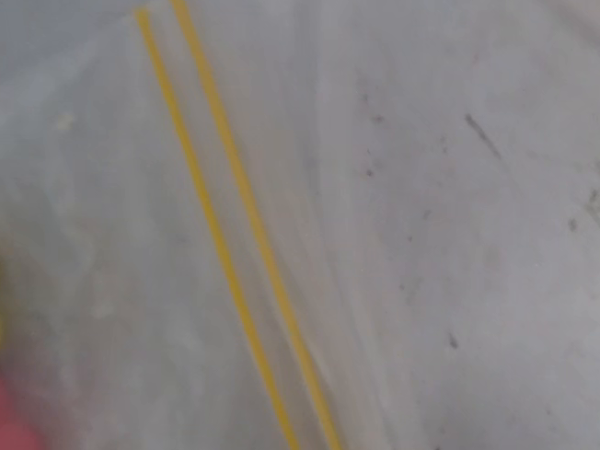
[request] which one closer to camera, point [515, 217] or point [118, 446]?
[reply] point [515, 217]
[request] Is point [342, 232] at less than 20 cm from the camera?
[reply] yes
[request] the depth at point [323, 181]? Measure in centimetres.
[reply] 9 cm
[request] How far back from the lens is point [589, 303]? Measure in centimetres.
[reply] 8 cm
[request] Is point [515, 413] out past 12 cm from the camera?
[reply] no
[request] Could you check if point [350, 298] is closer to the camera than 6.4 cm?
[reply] no
